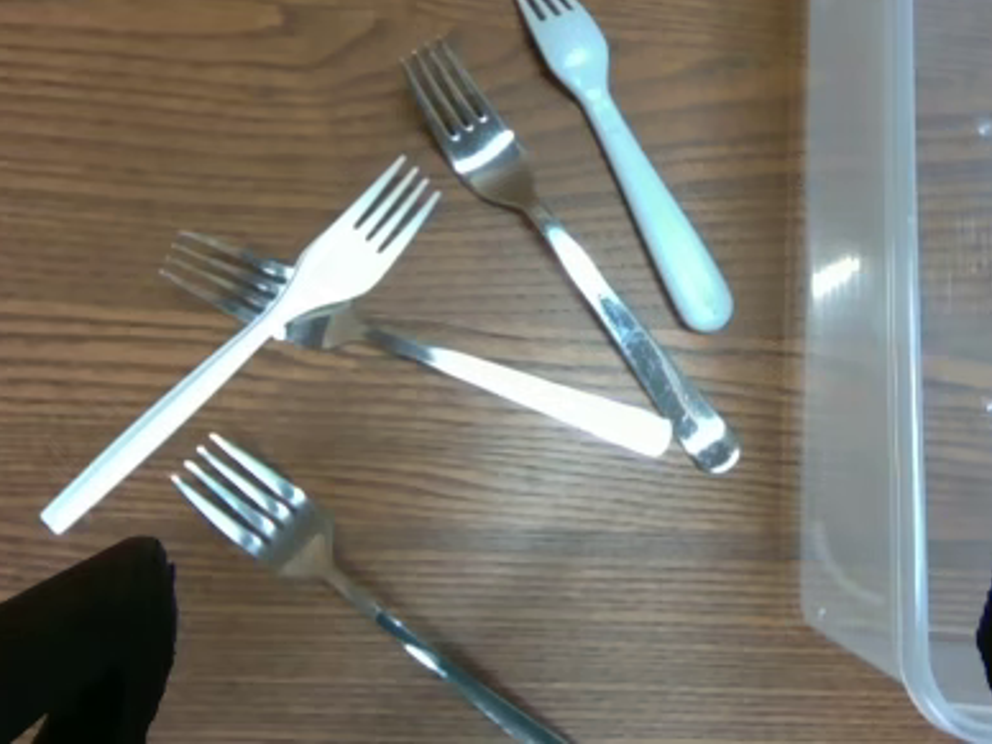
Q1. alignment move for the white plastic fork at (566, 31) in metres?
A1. Left by 0.007 meters / up by 0.018 meters

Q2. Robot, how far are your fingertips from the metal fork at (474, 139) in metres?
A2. 0.240 meters

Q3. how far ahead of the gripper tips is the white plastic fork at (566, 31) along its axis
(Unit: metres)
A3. 0.267 meters

